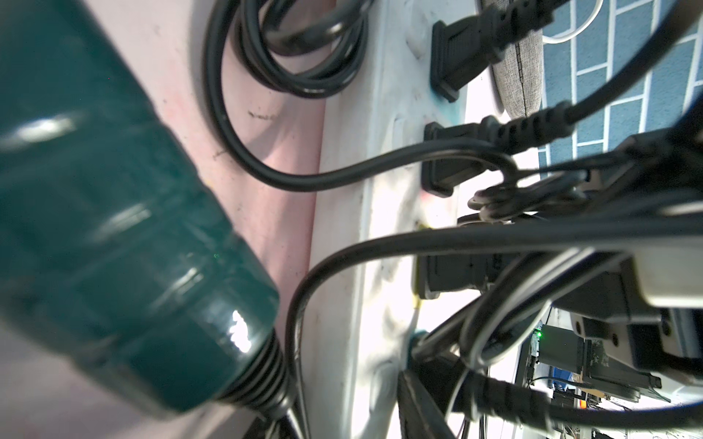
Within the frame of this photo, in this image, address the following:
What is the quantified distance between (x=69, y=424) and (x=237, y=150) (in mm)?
68

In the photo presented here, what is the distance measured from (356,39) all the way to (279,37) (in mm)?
24

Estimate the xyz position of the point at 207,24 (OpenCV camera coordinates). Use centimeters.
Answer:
(-3.5, -5.0, 6.3)

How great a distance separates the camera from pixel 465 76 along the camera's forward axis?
10.2 cm

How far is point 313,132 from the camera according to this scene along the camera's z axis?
0.090 metres

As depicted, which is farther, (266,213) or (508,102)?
(508,102)

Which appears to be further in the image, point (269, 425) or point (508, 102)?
point (508, 102)

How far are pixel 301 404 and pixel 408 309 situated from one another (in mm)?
50

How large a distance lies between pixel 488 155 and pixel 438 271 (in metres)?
0.047

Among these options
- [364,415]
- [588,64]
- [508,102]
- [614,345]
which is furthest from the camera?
[588,64]

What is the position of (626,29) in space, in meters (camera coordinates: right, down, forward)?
(0.414, -0.280, 0.363)

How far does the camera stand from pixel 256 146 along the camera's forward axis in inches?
3.00

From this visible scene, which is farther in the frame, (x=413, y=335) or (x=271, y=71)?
(x=413, y=335)

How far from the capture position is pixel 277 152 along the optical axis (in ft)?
0.266

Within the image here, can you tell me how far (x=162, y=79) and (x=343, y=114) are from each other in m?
0.051

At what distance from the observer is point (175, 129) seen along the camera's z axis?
0.201 feet

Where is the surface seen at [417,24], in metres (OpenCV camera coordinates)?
(0.028, -0.074, 0.094)

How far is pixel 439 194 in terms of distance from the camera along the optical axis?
107 millimetres

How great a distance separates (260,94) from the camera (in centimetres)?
7.6

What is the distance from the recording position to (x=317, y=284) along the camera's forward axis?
0.073 meters

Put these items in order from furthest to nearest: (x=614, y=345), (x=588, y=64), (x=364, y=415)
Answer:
(x=588, y=64) > (x=614, y=345) > (x=364, y=415)

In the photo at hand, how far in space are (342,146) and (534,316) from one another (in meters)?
0.083

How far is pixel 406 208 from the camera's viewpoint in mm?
94
